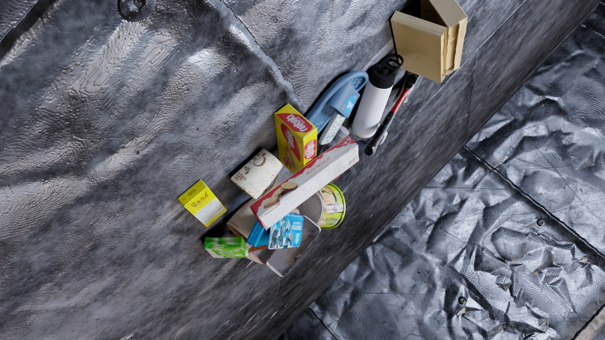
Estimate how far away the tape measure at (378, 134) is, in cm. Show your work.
Edges: (382, 123), (371, 141)
True size ≈ 6.4 cm
Size in the image = √((382 − 371)² + (141 − 123)²) = 21 px
Focal length ≈ 430 px
Depth = focal length × true size / size in the image = 430 × 6.4 / 21 = 131.0 cm
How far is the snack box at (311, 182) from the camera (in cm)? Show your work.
Edges: (256, 219), (356, 144)
True size ≈ 27.9 cm
Size in the image = √((356 − 256)² + (219 − 144)²) = 125 px
Depth = focal length × true size / size in the image = 430 × 27.9 / 125 = 96.0 cm
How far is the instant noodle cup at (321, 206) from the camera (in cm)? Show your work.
Edges: (301, 214), (337, 186)
True size ≈ 13.9 cm
Size in the image = √((337 − 301)² + (214 − 186)²) = 46 px
Depth = focal length × true size / size in the image = 430 × 13.9 / 46 = 129.9 cm
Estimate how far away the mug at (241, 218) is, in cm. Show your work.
Edges: (255, 199), (230, 229)
True size ≈ 10.0 cm
Size in the image = √((255 − 230)² + (229 − 199)²) = 39 px
Depth = focal length × true size / size in the image = 430 × 10.0 / 39 = 110.3 cm
